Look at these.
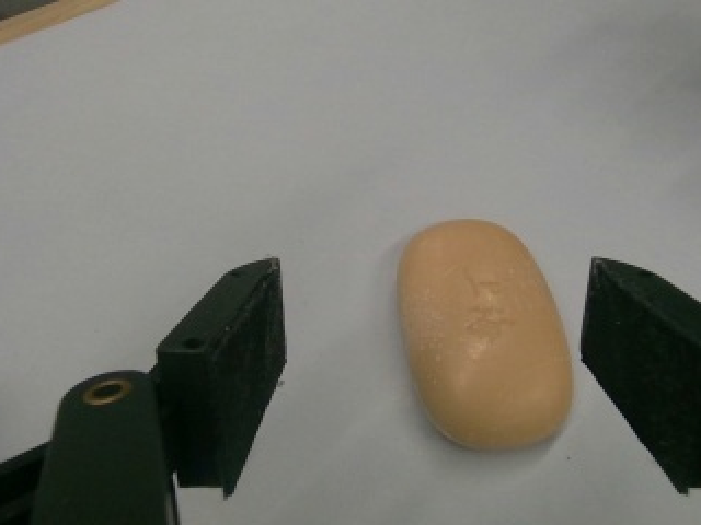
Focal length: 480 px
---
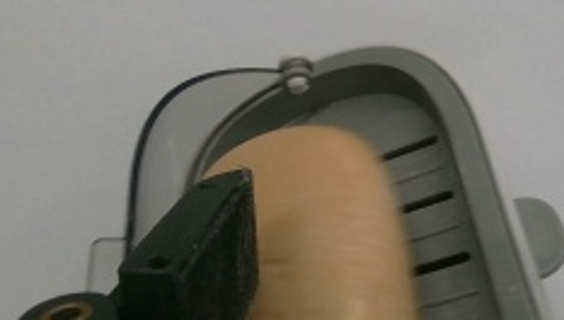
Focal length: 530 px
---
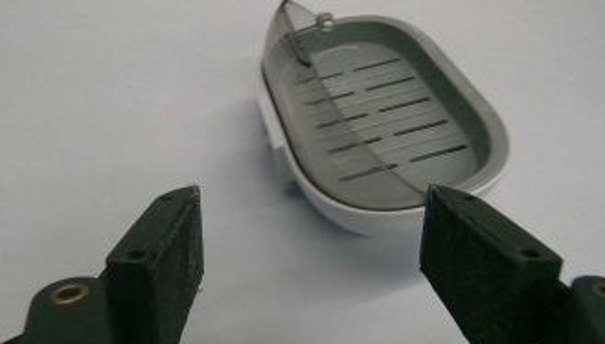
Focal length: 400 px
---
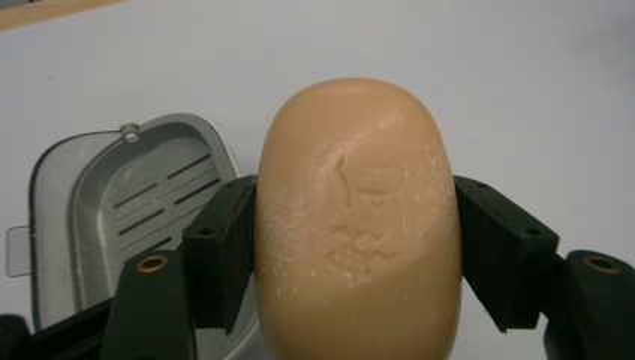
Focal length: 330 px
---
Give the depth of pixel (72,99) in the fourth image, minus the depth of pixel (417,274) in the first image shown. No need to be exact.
0.06 meters
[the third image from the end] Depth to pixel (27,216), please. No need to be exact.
about 0.19 meters
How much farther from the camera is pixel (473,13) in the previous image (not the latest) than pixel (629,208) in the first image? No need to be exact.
0.17 meters
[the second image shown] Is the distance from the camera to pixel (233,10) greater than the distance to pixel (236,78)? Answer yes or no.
yes
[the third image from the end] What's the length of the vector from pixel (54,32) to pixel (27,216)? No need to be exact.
about 0.08 meters
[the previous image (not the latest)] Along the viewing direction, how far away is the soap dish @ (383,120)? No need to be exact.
about 0.19 meters
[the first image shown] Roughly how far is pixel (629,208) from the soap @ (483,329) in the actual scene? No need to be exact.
about 0.11 meters
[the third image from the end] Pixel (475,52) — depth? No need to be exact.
about 0.21 meters
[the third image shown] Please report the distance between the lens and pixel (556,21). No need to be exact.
about 0.42 meters
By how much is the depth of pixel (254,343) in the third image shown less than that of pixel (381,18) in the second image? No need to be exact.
0.09 meters
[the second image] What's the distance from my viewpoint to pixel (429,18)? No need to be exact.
about 0.22 meters
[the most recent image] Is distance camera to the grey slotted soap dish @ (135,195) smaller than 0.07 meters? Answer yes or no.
no
